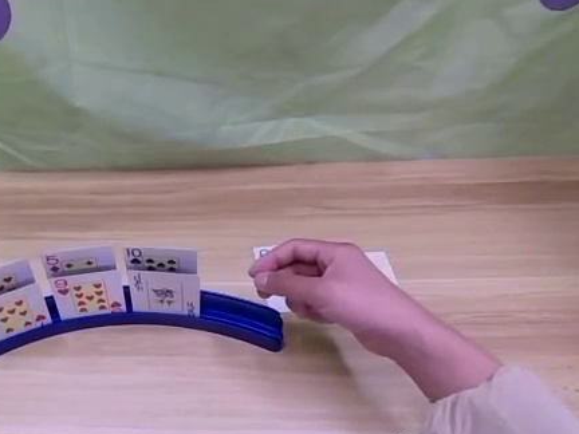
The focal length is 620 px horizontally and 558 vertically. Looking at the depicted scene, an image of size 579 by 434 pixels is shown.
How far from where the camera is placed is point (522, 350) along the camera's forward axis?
0.63 metres

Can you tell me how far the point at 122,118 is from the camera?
654 mm

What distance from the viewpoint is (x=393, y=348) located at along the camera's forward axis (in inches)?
19.39

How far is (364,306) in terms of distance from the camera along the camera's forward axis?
0.48 m

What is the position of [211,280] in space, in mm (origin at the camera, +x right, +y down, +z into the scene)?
(-76, 69, 617)

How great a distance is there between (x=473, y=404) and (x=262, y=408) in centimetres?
17.8

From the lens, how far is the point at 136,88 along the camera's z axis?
63.8cm

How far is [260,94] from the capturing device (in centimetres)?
67.9

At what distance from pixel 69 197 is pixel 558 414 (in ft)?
1.67

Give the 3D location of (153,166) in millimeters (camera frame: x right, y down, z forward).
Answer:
(-165, -69, 753)

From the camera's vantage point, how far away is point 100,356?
56.8cm

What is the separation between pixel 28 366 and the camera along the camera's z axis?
1.797ft

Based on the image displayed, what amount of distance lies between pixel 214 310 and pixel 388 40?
0.34m

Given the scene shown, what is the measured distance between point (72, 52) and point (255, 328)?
347mm

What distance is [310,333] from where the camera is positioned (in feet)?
2.04

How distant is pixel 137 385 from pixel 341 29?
41.5 centimetres

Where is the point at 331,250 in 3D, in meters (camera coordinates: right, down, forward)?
(0.030, 0.029, 0.527)
